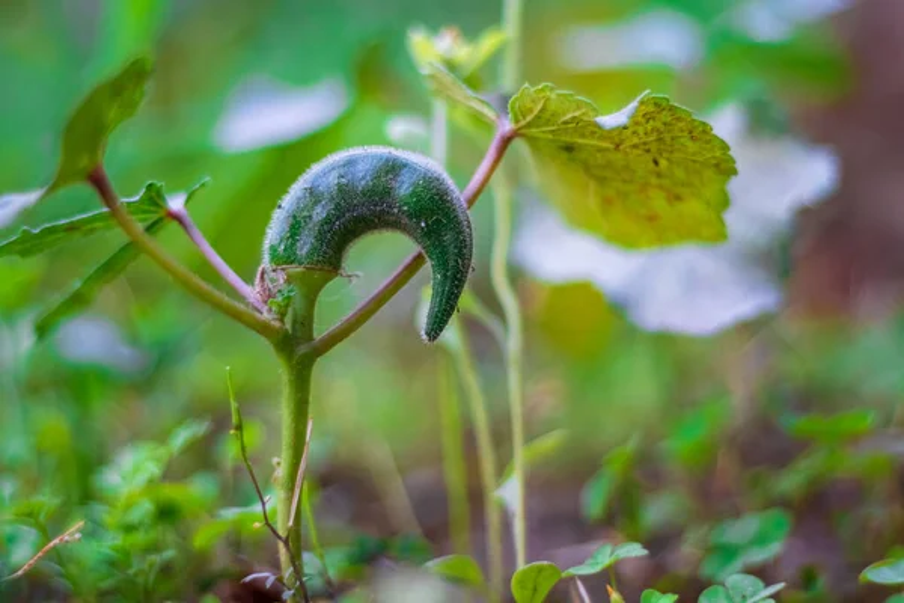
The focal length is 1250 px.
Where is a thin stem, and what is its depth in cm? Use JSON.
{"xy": [511, 356], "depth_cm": 33.5}
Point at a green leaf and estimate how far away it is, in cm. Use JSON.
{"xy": [627, 166], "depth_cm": 29.1}
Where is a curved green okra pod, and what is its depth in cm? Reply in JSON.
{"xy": [374, 208], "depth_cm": 26.5}
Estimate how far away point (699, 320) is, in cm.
36.8
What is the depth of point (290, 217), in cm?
26.6
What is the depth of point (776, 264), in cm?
38.4
